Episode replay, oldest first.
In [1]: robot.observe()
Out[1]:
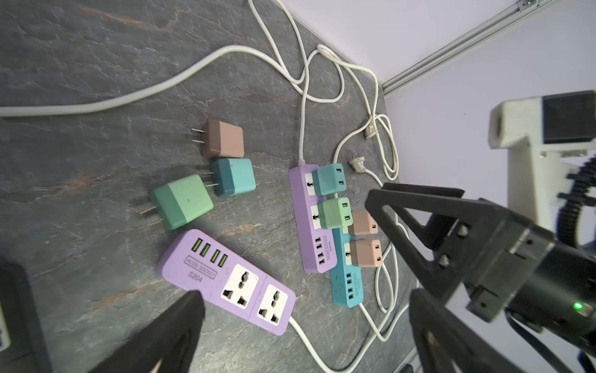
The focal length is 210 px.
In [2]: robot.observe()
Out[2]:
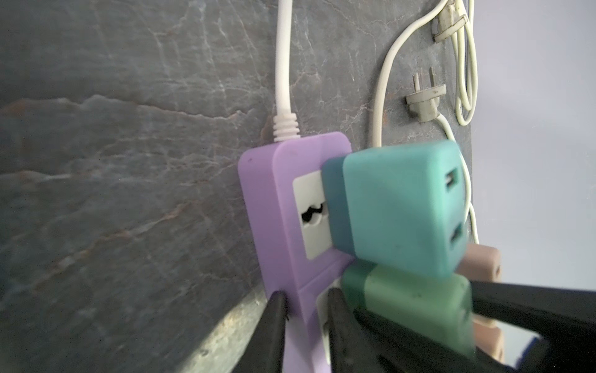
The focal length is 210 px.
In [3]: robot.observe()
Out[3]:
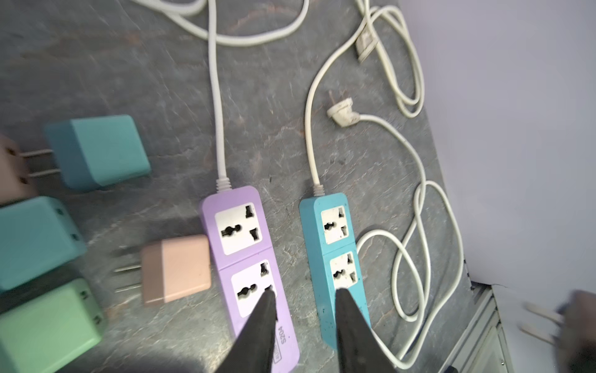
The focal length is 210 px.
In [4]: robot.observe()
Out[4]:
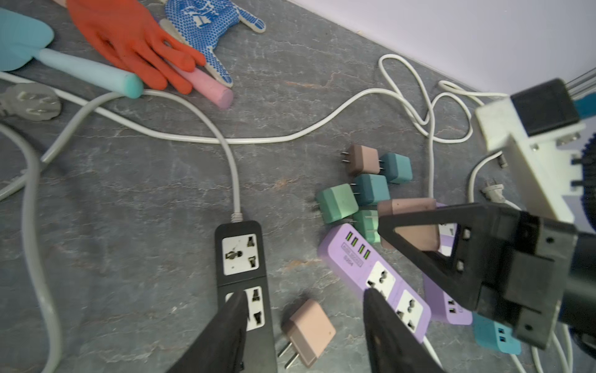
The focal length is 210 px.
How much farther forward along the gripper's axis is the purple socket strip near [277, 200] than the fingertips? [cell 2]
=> 0.7 cm
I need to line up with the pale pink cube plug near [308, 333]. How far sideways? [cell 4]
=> right 0.8 cm
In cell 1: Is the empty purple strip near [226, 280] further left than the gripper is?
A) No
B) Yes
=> B
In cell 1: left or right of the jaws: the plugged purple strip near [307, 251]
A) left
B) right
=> B
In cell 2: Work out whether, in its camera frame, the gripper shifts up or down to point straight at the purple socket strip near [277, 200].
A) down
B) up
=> B
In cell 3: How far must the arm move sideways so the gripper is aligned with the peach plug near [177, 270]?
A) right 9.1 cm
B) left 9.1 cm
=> B
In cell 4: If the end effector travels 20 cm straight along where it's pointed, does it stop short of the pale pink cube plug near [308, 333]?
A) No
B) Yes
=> A
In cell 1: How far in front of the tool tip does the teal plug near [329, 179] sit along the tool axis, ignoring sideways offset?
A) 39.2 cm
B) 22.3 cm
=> B
